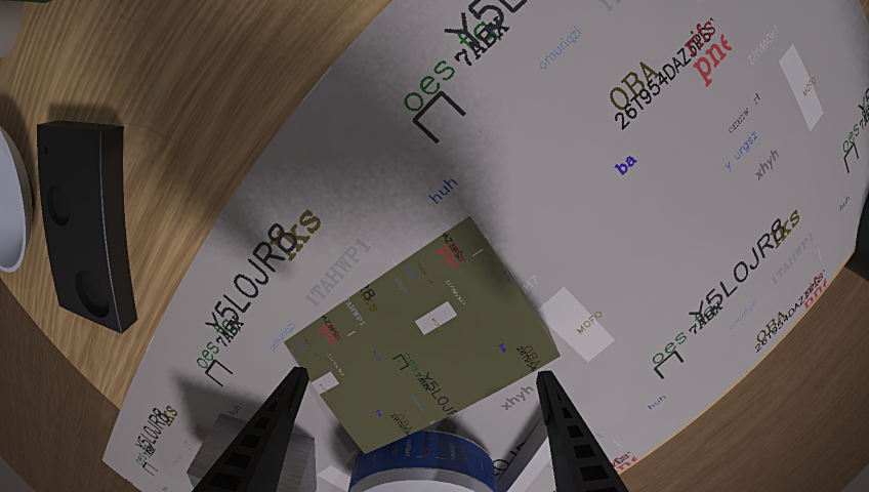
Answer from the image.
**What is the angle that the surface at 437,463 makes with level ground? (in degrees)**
90

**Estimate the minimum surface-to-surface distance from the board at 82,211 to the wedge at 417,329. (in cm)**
9.5

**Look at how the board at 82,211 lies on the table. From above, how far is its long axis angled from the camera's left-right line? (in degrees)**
78

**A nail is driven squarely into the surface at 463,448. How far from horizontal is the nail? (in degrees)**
0

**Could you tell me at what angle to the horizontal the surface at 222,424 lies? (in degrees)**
90

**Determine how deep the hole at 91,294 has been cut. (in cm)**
0.6

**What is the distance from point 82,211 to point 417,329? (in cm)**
17.6

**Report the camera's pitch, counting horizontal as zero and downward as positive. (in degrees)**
69

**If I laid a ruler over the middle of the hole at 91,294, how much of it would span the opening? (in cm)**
2.9

